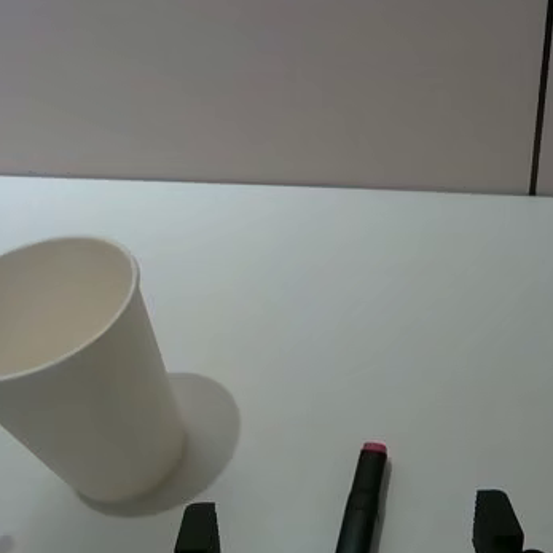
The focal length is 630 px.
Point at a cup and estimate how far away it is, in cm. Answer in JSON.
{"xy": [42, 335], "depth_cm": 30.2}
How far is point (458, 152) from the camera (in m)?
0.45
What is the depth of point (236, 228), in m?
0.47
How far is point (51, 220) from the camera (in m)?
0.51
